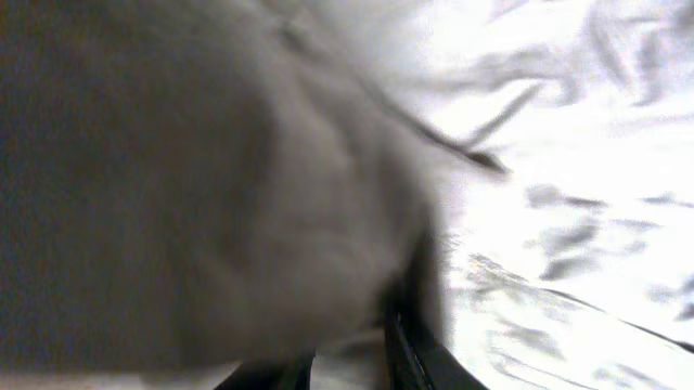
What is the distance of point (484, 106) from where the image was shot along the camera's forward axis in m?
0.159

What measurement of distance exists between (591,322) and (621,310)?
23mm

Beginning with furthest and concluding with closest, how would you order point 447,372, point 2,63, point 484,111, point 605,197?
point 605,197
point 484,111
point 2,63
point 447,372

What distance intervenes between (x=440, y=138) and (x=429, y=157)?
0.011 m

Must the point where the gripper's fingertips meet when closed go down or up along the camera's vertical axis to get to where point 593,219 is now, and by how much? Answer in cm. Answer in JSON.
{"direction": "up", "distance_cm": 2.1}

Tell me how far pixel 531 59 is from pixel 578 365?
0.155m

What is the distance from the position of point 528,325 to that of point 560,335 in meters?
0.022

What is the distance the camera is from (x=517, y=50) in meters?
0.170

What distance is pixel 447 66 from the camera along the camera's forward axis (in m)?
0.160

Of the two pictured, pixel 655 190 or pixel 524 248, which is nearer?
pixel 524 248

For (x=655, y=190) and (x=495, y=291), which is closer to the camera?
(x=495, y=291)

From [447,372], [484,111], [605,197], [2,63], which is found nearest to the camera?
[447,372]

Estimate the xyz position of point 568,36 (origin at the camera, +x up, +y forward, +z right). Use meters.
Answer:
(0.082, 0.179, 0.112)

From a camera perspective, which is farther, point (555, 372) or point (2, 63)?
point (555, 372)

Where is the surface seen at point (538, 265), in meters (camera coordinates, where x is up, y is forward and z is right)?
(-0.034, 0.168, 0.090)

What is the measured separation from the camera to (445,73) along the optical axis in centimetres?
15.9

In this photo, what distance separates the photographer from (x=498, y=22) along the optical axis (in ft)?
0.550

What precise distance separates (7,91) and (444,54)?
162mm

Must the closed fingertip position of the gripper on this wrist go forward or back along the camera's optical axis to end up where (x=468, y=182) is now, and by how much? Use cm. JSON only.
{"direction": "forward", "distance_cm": 6.1}

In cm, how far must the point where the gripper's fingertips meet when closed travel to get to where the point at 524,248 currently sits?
11.1

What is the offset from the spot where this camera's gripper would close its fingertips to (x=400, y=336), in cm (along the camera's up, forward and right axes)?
(0.3, -1.9, 1.2)

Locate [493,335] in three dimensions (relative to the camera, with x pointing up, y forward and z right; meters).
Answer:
(-0.064, 0.159, 0.065)

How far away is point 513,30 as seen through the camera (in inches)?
6.68

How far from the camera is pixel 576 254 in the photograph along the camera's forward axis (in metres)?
0.178

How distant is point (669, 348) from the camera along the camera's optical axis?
195 mm

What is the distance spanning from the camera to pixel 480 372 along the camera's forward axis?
0.157 meters

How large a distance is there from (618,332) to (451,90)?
0.157 metres
